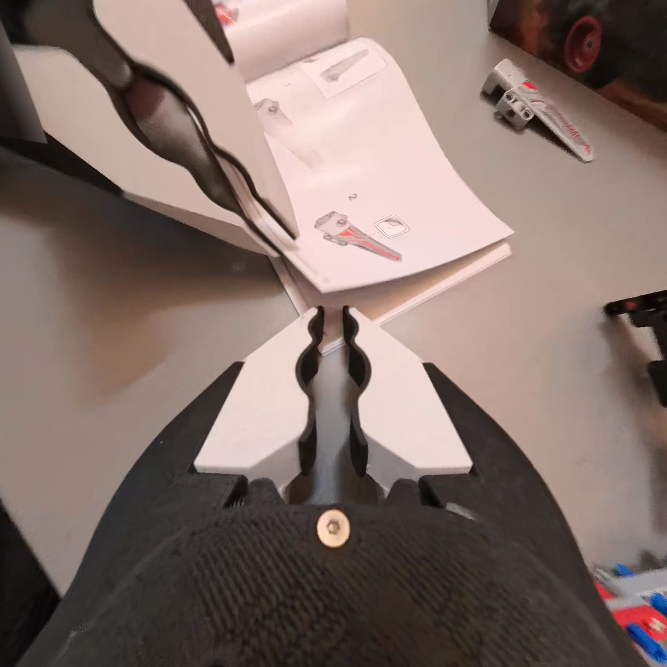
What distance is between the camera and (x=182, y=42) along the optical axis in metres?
0.09

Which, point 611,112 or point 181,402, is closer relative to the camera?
point 181,402

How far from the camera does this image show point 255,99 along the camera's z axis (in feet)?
0.62

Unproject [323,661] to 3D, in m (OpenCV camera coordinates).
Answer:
(-0.001, 0.043, 0.037)

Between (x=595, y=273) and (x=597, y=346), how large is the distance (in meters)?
0.04

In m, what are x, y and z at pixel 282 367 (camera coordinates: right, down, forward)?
(-0.017, 0.011, 0.092)

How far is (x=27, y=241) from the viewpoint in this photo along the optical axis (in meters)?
0.17

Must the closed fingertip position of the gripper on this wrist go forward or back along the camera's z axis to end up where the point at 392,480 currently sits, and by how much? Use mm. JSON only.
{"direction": "back", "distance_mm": 83}

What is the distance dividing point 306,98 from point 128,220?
0.472ft

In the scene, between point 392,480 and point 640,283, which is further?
point 640,283

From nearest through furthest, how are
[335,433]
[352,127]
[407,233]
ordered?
[335,433] < [407,233] < [352,127]

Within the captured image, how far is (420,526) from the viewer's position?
50mm

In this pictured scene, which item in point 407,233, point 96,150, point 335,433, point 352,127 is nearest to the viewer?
point 96,150

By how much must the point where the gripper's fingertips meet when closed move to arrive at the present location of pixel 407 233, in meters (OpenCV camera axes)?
(0.044, -0.045, 0.015)

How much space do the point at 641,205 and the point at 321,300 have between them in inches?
8.07

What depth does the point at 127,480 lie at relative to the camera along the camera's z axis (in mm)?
60

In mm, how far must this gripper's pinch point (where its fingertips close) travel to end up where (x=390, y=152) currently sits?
115

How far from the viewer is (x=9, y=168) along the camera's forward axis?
18.4 cm

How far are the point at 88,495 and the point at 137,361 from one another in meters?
0.07

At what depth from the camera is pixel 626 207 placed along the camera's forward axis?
0.17 m

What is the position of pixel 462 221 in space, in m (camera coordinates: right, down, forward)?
(0.078, -0.069, 0.171)

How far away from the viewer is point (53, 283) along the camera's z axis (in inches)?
6.44

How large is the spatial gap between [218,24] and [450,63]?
188mm

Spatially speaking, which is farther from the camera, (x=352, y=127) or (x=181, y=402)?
(x=352, y=127)

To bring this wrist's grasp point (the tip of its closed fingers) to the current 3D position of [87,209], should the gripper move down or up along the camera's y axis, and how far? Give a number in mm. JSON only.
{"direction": "up", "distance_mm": 63}

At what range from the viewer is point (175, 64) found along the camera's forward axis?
9.5cm

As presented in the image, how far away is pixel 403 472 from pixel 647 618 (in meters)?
0.12
